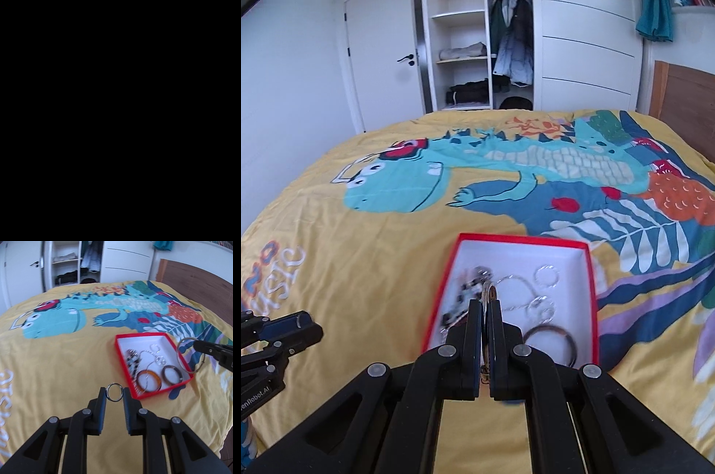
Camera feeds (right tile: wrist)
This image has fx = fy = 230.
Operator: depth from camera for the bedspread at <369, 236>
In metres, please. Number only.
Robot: 0.424
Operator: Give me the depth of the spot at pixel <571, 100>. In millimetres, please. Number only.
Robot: 1177
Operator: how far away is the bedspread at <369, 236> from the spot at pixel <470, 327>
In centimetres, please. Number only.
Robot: 39.8
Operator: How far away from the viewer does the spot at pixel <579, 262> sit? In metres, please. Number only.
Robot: 0.323
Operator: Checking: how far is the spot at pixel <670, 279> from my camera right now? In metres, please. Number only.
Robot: 0.276
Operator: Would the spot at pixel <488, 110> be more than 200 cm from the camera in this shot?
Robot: No.
